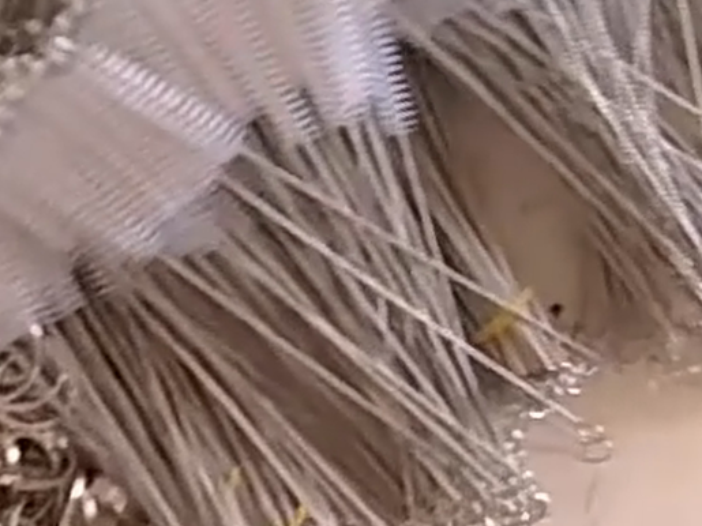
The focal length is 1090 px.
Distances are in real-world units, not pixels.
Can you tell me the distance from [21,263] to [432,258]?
0.411 feet

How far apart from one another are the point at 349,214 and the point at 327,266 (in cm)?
1.9

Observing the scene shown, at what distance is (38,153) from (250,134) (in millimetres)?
59

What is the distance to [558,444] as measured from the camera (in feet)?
1.296

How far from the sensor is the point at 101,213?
0.348m

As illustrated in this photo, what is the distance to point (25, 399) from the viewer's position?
0.371 meters

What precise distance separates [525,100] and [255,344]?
118 millimetres

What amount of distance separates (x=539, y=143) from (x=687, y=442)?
0.127m

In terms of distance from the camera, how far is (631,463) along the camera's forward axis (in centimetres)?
39.6

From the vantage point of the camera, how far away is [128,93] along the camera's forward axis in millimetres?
328

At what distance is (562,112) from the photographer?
34.9 cm

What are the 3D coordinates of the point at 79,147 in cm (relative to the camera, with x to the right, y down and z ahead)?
(-7.6, -3.5, 33.8)

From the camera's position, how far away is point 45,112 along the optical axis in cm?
33.4

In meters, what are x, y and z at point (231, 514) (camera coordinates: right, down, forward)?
(-0.035, 0.078, 0.371)

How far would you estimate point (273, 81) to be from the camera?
0.335 metres

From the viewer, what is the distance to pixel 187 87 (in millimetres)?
333

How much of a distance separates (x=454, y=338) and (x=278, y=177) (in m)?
0.079

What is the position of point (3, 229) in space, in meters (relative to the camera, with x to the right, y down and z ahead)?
(-0.101, -0.012, 0.357)
